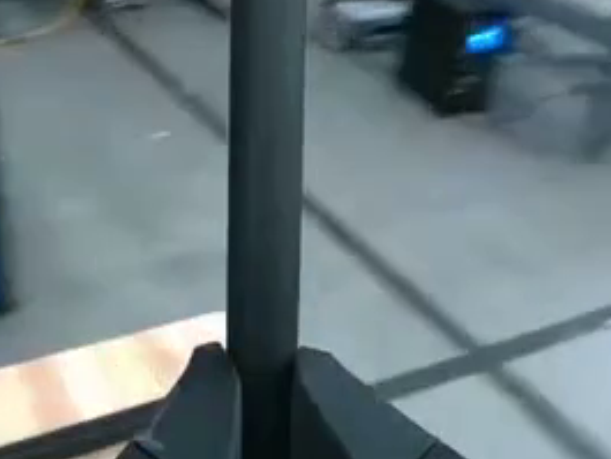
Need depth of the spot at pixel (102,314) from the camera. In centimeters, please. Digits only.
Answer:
197.3
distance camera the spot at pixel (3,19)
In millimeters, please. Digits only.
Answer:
3914
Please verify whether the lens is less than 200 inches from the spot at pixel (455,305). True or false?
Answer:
true
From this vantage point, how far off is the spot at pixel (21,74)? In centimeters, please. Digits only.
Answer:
330.3
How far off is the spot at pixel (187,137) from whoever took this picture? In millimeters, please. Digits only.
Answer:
2939
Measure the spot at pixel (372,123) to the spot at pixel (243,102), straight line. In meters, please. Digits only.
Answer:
3.254
